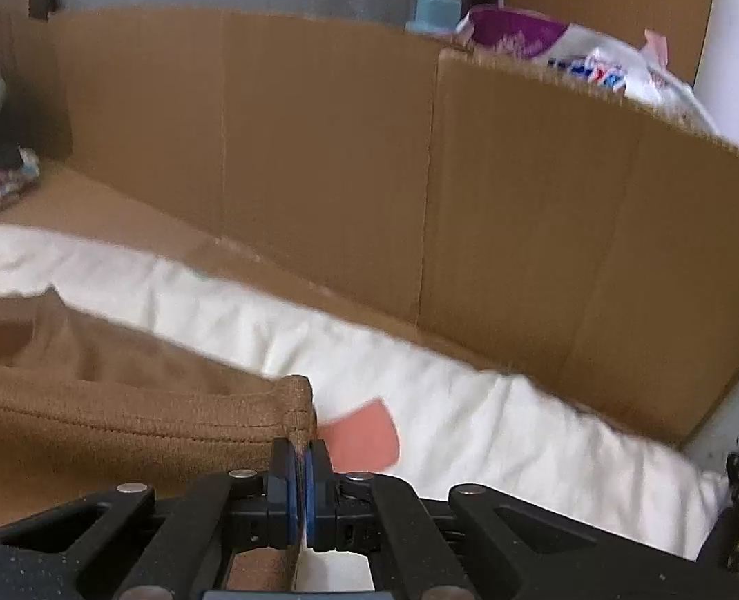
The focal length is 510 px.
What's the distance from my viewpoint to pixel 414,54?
12.1 inches

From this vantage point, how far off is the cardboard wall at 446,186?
12.6 inches

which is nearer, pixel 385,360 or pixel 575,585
pixel 575,585

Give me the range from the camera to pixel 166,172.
19.6 inches

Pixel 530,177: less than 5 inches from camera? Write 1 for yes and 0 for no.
0

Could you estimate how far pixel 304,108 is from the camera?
14.6 inches

